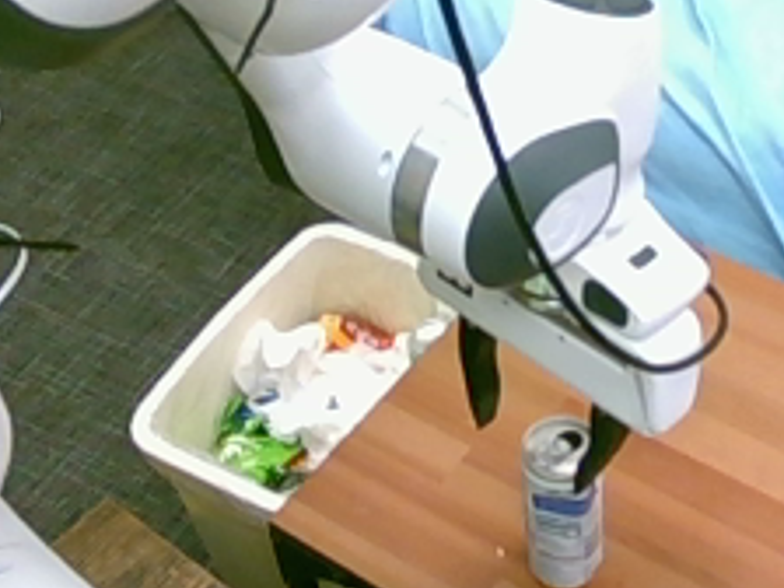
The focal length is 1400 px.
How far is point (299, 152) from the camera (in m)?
0.710
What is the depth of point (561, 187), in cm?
67.1
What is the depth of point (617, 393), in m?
0.826
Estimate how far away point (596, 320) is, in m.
0.794
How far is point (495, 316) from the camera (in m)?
0.875
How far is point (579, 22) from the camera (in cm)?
69.3
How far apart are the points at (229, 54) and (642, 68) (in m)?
0.210
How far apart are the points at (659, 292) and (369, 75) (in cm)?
20.1
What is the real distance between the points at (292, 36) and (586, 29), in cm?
22.4
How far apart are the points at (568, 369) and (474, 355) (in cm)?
9.7
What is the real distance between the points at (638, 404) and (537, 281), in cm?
9.5
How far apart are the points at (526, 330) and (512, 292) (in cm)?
2.6
